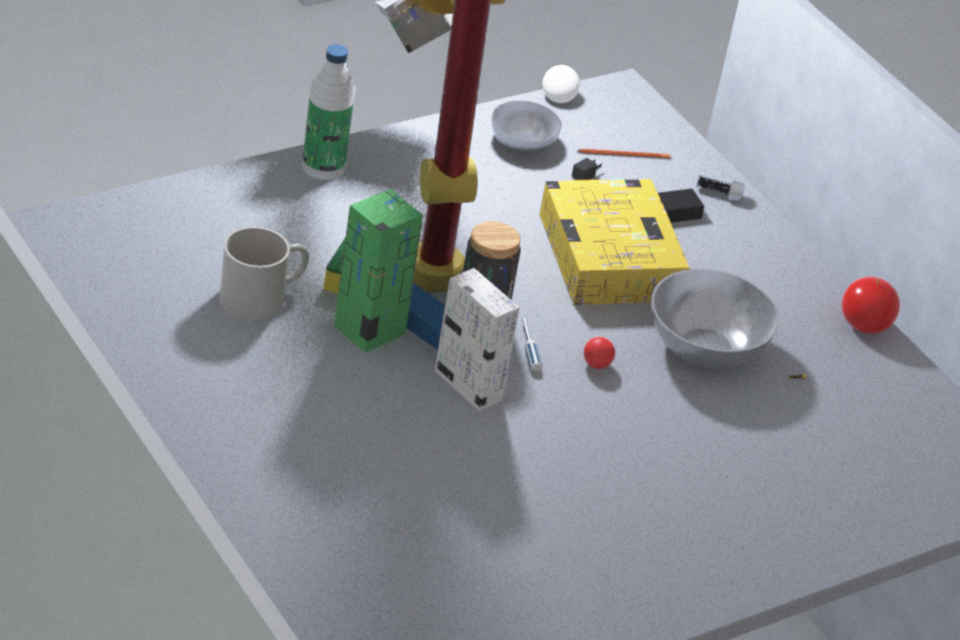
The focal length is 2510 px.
more distant: the plug near (585,169) or the spot at pixel (411,108) = spot at pixel (411,108)
distance between the plug near (585,169) and the box near (610,239) (meters) = 0.2
the box near (610,239) z-depth (meters) = 3.5
